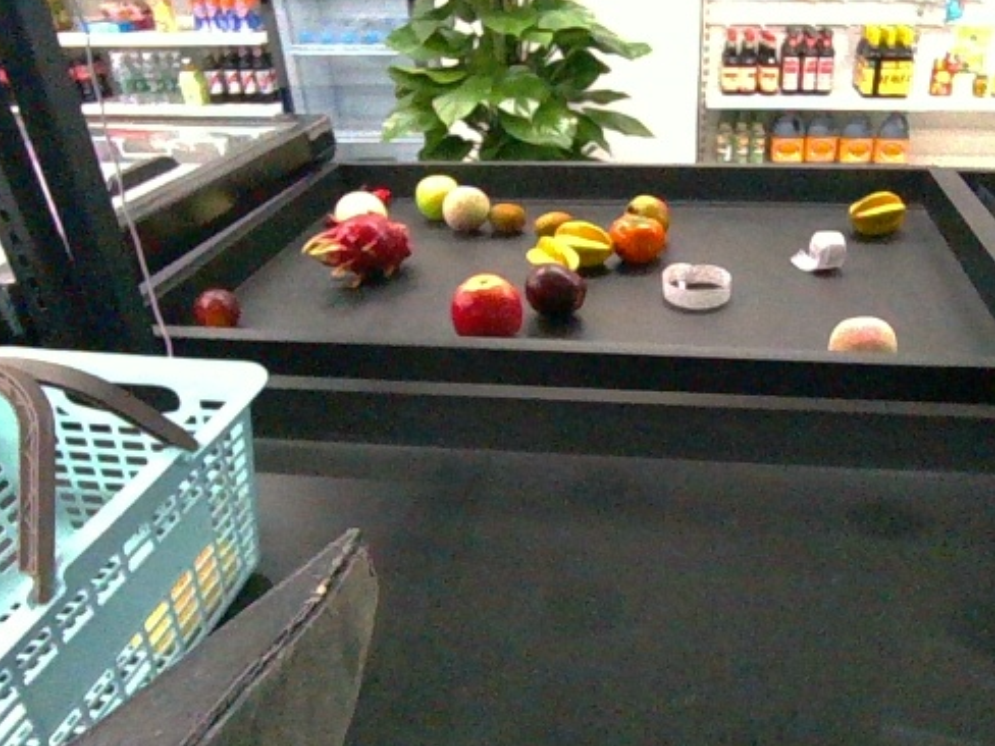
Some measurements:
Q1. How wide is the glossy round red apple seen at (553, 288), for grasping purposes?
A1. Approximately 7.9 cm

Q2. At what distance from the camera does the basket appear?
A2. Approximately 47.4 cm

